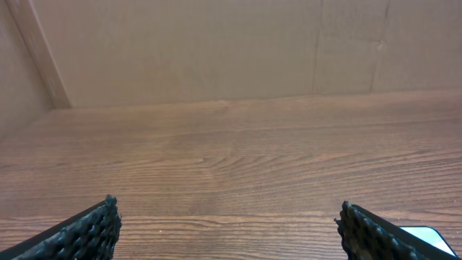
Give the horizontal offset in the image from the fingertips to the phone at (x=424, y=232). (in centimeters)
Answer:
Right: 16.3 cm
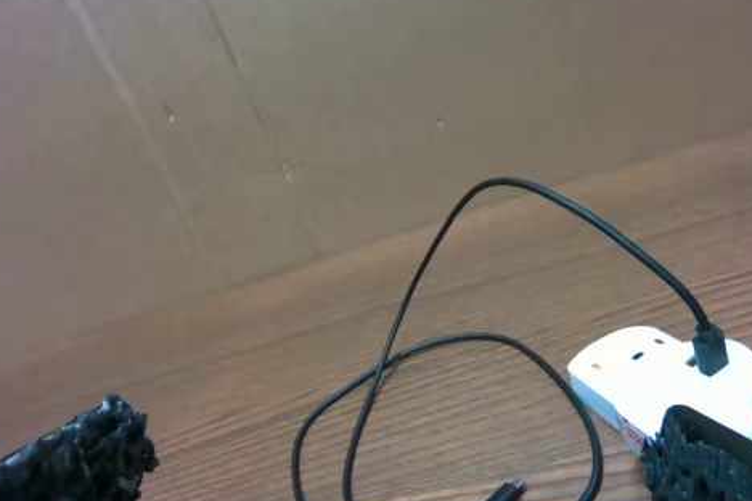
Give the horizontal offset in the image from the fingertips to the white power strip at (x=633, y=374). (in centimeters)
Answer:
Right: 12.4 cm
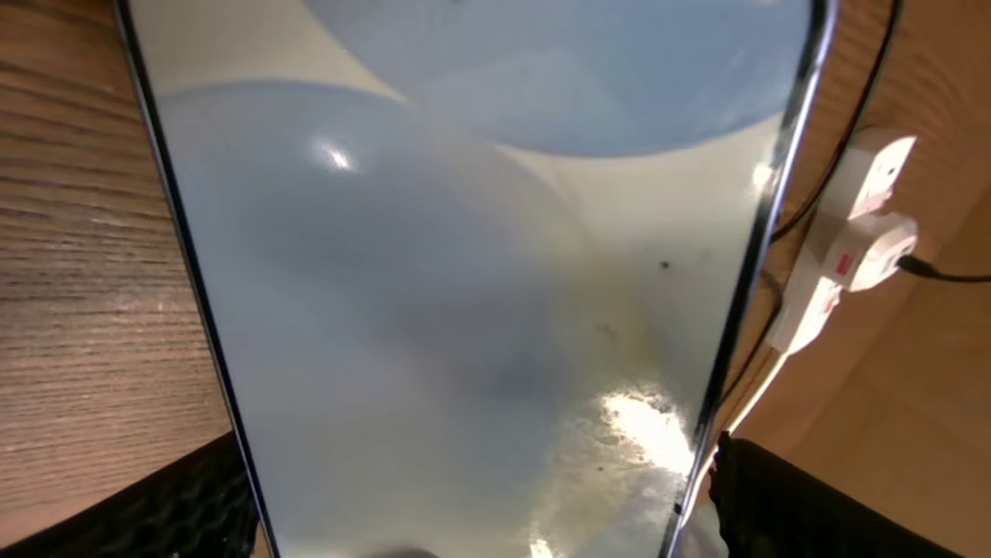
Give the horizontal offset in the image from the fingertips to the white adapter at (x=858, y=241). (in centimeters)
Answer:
Right: 26.3 cm
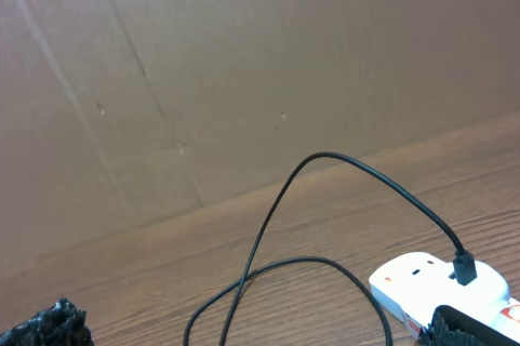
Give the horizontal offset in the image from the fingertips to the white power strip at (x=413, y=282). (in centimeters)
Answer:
Right: 12.6 cm
